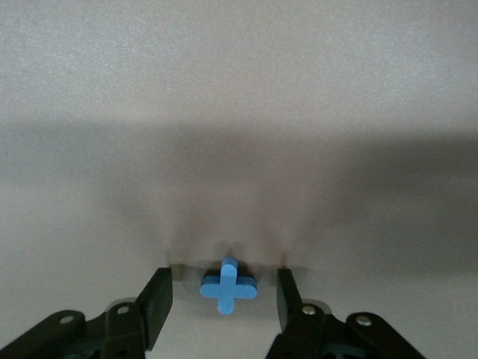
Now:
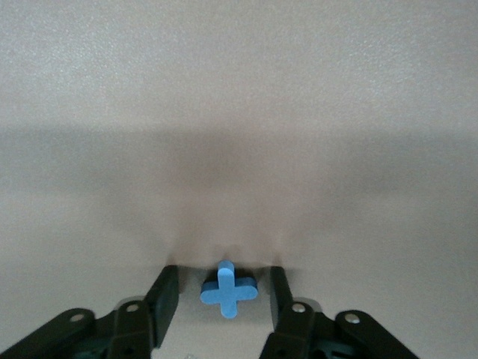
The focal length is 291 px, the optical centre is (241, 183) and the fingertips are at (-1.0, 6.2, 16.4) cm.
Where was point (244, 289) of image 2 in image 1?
[244, 288]
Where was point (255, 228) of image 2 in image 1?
[259, 225]
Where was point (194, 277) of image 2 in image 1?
[194, 271]
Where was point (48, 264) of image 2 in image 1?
[47, 260]
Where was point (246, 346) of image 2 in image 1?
[241, 341]
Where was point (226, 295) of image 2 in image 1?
[225, 291]
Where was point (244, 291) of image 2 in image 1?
[244, 290]
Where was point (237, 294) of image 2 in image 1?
[236, 292]
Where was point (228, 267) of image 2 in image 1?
[232, 264]
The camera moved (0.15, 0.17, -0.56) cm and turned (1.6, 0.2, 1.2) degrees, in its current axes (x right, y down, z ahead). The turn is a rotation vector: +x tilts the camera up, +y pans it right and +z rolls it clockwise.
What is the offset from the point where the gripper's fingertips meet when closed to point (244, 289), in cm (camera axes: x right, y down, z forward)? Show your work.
In image 1: (244, 288)
Lens distortion: small
Corrected for the turn = (244, 288) rotated by (-1.6, -0.2, -1.2) degrees = (245, 297)
Parallax in y = 297 - 289 = 8 px, too small to triangulate
Estimated depth: about 14.7 cm
Right of the camera = (x - centre x) * depth / focal length = (244 - 241) * 14.7 / 291 = 0.2 cm
Down from the camera = (y - centre y) * depth / focal length = (289 - 183) * 14.7 / 291 = 5.4 cm
From the fingertips = (right, down, depth) - fingertips = (0.2, 5.4, 14.7) - (-1.0, 6.2, 16.4) = (1.2, -0.8, -1.7) cm
Is that point where the fingertips would close? yes
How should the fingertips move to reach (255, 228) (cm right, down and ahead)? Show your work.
In image 1: (259, 225)
Lens distortion: small
Corrected for the turn = (259, 225) rotated by (-1.6, -0.2, -1.2) degrees = (259, 233)
Parallax in y = 233 - 228 = 5 px, too small to triangulate
Estimated depth: about 14.7 cm
Right of the camera = (x - centre x) * depth / focal length = (255 - 241) * 14.7 / 291 = 0.7 cm
Down from the camera = (y - centre y) * depth / focal length = (228 - 183) * 14.7 / 291 = 2.3 cm
From the fingertips = (right, down, depth) - fingertips = (0.7, 2.3, 14.7) - (-1.0, 6.2, 16.4) = (1.7, -3.9, -1.7) cm
Is that point where the fingertips would close? no
